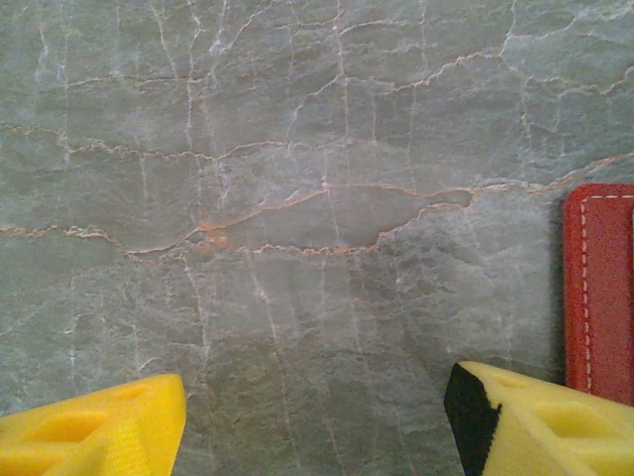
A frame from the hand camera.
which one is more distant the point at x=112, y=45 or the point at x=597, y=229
The point at x=112, y=45.
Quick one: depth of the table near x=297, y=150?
About 107 mm from the camera.
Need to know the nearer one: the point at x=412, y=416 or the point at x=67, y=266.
The point at x=412, y=416, by the look of it.
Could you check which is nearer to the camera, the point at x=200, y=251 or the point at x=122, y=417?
The point at x=122, y=417 is in front.
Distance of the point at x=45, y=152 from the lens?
125 mm from the camera.
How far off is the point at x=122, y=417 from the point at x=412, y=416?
Around 66 mm.
